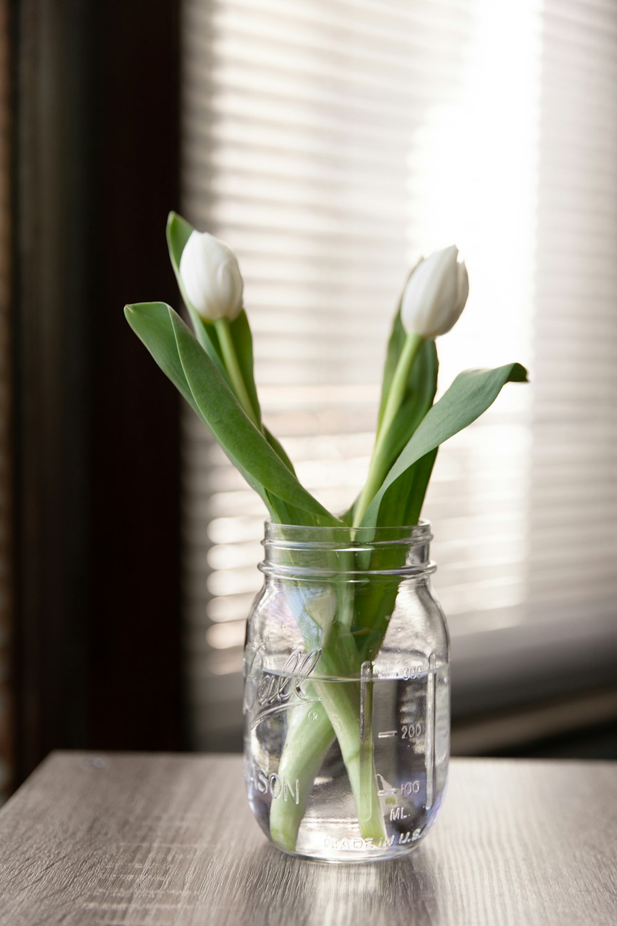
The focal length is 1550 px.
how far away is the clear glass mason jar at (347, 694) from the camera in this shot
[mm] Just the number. 587
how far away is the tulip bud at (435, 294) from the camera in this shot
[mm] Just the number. 590
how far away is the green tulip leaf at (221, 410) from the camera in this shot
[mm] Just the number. 589
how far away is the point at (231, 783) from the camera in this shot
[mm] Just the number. 723
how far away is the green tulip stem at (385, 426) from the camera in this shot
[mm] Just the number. 620
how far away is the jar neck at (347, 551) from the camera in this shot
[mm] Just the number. 592
